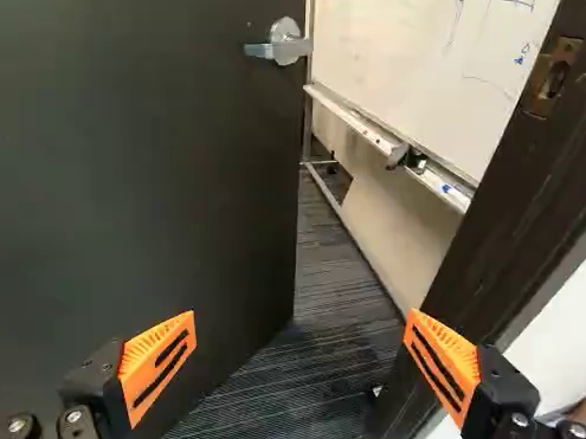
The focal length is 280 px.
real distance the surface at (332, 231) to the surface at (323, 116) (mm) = 1367
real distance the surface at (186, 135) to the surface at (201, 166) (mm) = 69
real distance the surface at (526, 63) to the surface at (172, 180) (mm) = 763
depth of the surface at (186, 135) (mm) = 549
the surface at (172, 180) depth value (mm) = 561
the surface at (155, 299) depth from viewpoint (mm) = 636
